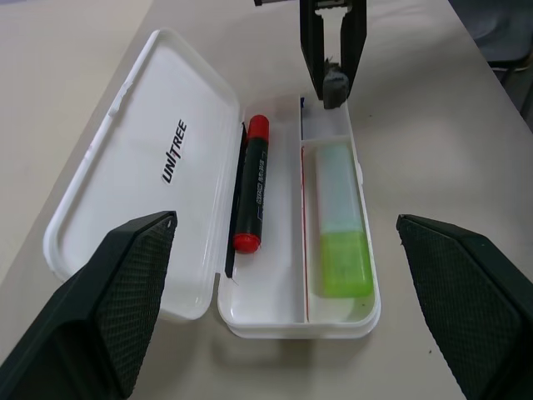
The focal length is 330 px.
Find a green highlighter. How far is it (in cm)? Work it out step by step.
Pixel: (345, 257)
Edge pixels: (319, 222), (362, 219)
Size in the image = sqrt((362 - 319)**2 + (222 - 219)**2) = 43 px
Actual size ~ 2.7 cm
Distance = focal length * actual size / size in the image = 330 * 2.7 / 43 = 20.7 cm
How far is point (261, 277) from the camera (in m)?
0.204
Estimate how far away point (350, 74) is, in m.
0.226
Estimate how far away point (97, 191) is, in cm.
14.6
